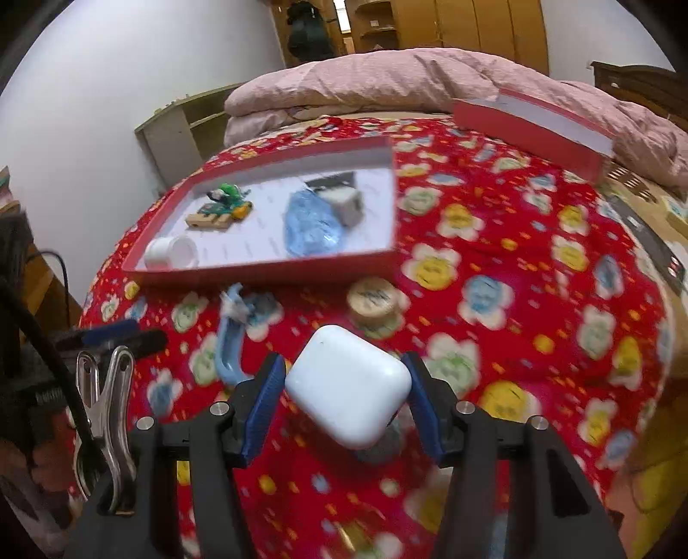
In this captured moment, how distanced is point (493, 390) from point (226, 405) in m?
0.12

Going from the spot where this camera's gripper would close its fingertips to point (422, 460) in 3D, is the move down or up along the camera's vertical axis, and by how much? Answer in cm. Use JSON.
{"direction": "down", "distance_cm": 5.1}

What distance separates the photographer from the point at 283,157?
27.9 centimetres

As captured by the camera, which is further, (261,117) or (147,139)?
(147,139)

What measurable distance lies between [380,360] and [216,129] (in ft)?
6.12

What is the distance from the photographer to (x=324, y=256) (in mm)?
156

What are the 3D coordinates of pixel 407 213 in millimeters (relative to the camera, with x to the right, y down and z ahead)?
(54, -64, 214)

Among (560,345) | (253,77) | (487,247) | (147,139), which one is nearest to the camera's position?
(560,345)

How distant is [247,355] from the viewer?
0.17 meters

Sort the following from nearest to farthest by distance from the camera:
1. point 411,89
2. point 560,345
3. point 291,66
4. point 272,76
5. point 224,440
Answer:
1. point 224,440
2. point 560,345
3. point 411,89
4. point 272,76
5. point 291,66

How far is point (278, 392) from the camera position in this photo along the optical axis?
0.341ft

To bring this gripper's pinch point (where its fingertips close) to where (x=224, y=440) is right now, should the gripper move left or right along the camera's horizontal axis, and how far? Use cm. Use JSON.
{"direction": "left", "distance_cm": 3.8}

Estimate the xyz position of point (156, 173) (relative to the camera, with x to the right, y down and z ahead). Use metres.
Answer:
(-1.146, -0.700, 1.201)

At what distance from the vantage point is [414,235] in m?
0.20

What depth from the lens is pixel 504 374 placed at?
0.12 m

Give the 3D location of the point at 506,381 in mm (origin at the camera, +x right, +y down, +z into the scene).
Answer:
(86, 49, 116)

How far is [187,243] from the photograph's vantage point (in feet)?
0.69

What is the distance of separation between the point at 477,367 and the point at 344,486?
0.10 m

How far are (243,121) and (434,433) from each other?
3.232 feet

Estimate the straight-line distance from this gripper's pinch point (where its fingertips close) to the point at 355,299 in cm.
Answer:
4.6

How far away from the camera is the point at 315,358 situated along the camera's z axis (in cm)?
10.9

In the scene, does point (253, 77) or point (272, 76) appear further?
point (253, 77)

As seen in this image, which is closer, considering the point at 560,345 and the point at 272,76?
the point at 560,345

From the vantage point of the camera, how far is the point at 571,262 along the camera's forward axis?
0.505 ft

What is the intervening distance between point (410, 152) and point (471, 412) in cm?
31.3

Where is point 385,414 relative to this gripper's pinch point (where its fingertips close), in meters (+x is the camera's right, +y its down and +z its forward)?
(0.014, 0.010, -0.039)

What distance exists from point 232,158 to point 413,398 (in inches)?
21.79
